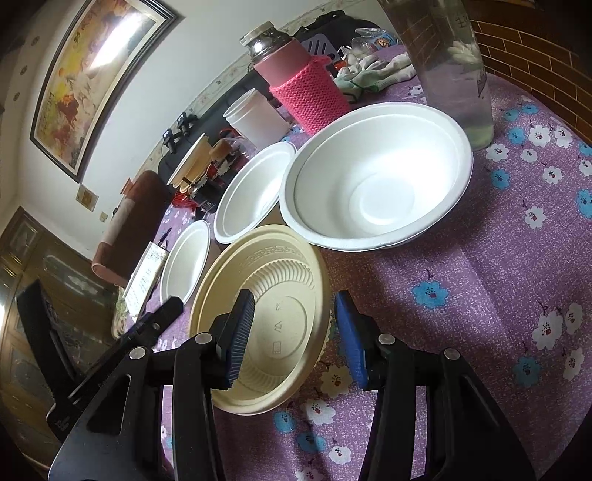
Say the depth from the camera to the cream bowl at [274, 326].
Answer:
190 mm
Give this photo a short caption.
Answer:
Tabletop with bowls and a robot gripper
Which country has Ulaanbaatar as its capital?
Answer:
Mongolia
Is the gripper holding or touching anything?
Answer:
The open fingers are on either side of the cream bowl's near end, but it's unclear whether they are touching it.
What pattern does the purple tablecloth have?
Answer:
White and blue flowers
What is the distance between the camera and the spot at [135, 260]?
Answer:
1275 mm
